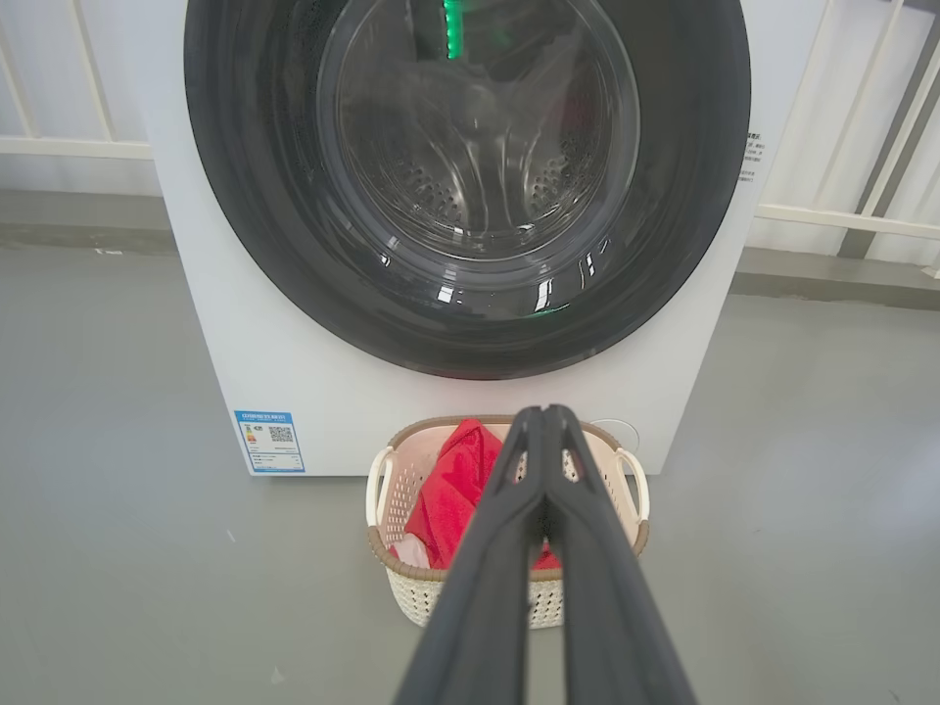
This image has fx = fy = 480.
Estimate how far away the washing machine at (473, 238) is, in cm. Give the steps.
Physical size ≈ 57.0 cm
Edges: (175, 238), (744, 238)
Apparent size = 744 - 175 = 569 px
Distance = focal length * physical size / apparent size = 480 * 57.0 / 569 = 48.1 cm
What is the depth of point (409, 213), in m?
0.497
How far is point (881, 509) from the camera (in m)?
0.707
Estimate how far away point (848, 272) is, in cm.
152.6
